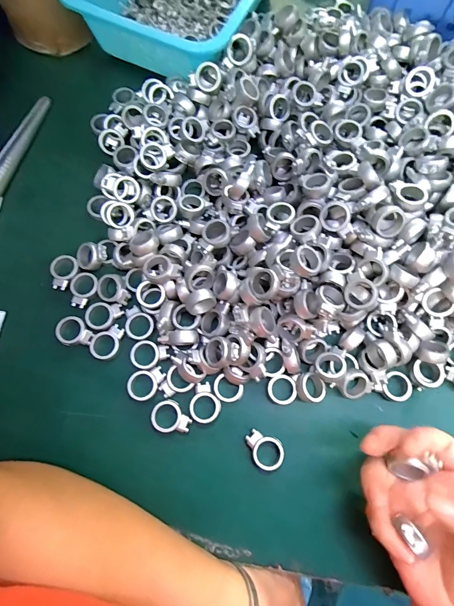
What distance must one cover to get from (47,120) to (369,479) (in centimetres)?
47.5

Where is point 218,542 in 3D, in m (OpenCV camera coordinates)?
(-0.007, 0.193, 0.262)

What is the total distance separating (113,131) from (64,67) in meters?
0.137

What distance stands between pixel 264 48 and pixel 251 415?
0.375 metres

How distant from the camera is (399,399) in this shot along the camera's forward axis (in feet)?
0.940

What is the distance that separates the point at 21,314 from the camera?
31.3 centimetres

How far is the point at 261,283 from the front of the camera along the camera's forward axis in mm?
296

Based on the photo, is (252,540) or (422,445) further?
(252,540)

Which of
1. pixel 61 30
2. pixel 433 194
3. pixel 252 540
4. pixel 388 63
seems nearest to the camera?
pixel 252 540

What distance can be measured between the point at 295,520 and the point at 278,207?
27.2 centimetres

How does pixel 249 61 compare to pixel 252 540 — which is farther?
pixel 249 61

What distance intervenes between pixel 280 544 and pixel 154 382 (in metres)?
0.166

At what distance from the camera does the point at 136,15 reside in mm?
391

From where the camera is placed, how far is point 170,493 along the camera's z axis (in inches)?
10.55

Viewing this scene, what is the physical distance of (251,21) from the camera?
34.4cm

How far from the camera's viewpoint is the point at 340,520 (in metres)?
0.264

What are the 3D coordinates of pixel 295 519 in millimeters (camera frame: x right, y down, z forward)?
(57, 178, 267)

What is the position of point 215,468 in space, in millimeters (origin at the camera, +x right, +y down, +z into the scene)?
(-10, 140, 275)

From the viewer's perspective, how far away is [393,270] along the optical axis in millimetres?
274

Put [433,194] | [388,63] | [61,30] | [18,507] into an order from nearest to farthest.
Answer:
1. [18,507]
2. [433,194]
3. [388,63]
4. [61,30]

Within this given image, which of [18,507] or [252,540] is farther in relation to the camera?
[252,540]

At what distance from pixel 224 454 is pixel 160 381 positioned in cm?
8.4

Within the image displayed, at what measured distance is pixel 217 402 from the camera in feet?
0.936
